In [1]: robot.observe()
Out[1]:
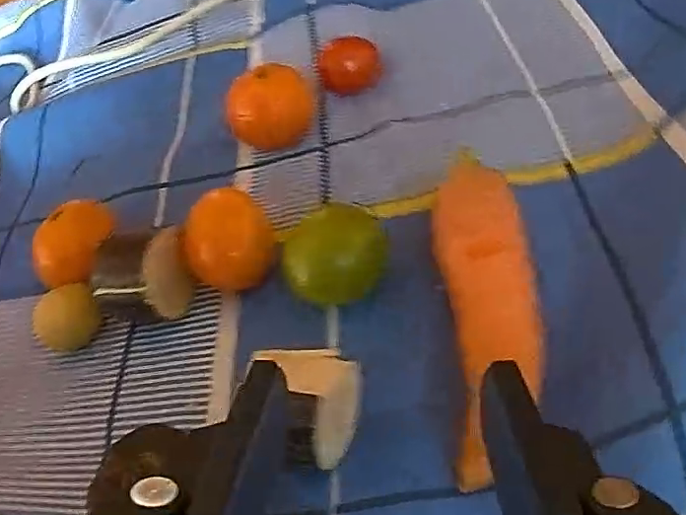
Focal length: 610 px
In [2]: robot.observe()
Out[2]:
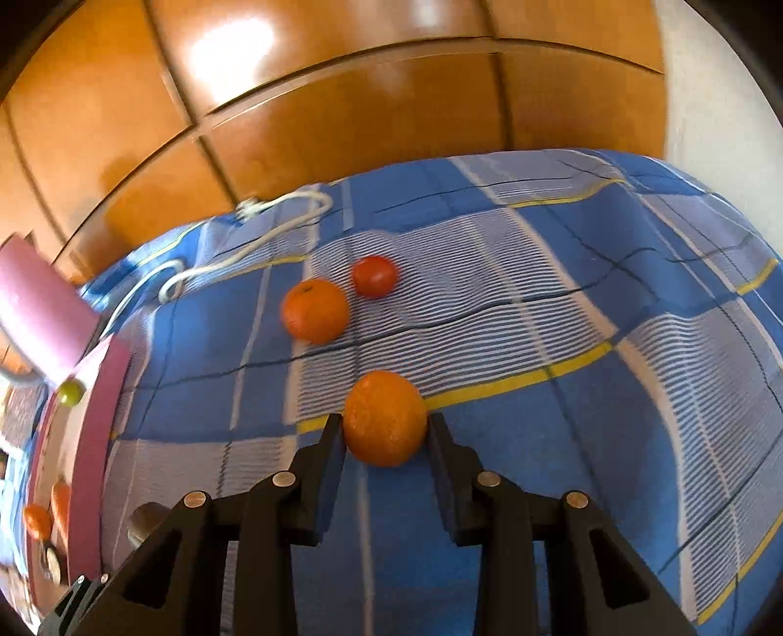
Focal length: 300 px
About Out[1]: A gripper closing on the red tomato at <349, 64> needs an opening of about 3.0 cm.
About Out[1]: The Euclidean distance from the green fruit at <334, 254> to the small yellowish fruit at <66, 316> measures 10.7 cm.
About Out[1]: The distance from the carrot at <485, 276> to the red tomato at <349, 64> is 14.0 cm.
